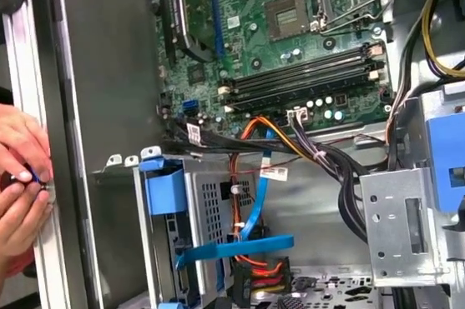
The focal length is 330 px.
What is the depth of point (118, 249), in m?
0.29
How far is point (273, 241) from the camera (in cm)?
20.6
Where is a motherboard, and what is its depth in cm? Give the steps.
Position in the image: (276, 50)
Edges: (159, 59), (386, 59)
Size in pixels = 386 − 159 = 227 px
Real size ≈ 25.0 cm
Depth = focal length × real size ÷ size in pixels = 330 × 25.0 ÷ 227 = 36.3 cm
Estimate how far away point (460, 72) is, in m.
0.25
